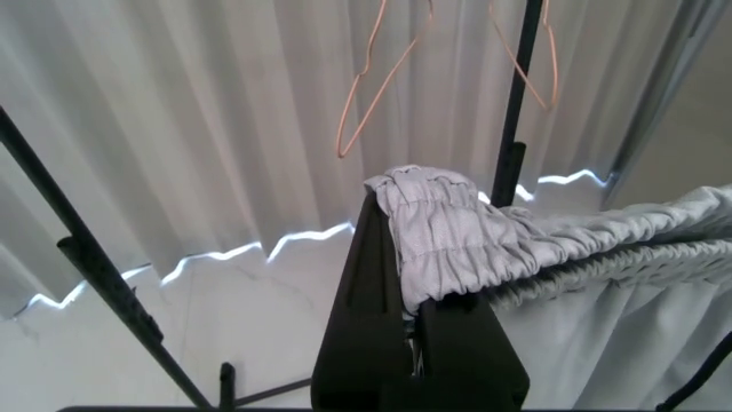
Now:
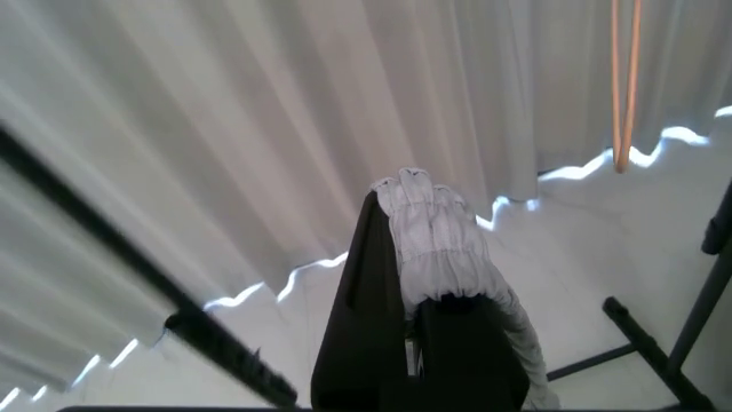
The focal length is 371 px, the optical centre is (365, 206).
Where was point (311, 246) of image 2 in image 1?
[205, 238]
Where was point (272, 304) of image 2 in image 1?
[156, 287]
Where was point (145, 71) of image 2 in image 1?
[69, 45]
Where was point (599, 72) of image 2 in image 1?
[461, 130]
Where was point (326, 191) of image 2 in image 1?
[227, 187]
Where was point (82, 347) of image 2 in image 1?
out of view
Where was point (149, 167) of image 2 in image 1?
[52, 133]
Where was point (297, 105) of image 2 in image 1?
[212, 106]
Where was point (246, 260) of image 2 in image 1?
[137, 240]
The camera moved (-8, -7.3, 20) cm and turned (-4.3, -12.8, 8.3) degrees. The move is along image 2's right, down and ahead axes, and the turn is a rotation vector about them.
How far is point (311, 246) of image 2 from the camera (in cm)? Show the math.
In image 1: (205, 238)
Lens distortion: small
Without the rotation = (205, 238) rotated by (4.3, 12.8, -8.3) degrees = (300, 224)
Disparity in y = 224 - 246 = -22 px
Pixels from centre = 224 - 206 = 18 px
Depth = (focal length × move down - pixels from centre × move ahead) / disparity = (371 × (-7.3) - 18 × 20) / (-22) = (-2708.3 - 360) / (-22) = -3068.3 / (-22) = 139.5 cm
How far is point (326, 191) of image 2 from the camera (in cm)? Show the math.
In image 1: (227, 187)
Lens distortion: small
Without the rotation = (227, 187) rotated by (4.3, 12.8, -8.3) degrees = (312, 174)
Disparity in y = 174 - 191 = -17 px
Pixels from centre = 174 - 206 = -32 px
Depth = (focal length × move down - pixels from centre × move ahead) / disparity = (371 × (-7.3) - (-32) × 20) / (-17) = (-2708.3 - (-640)) / (-17) = -2068.3 / (-17) = 121.7 cm
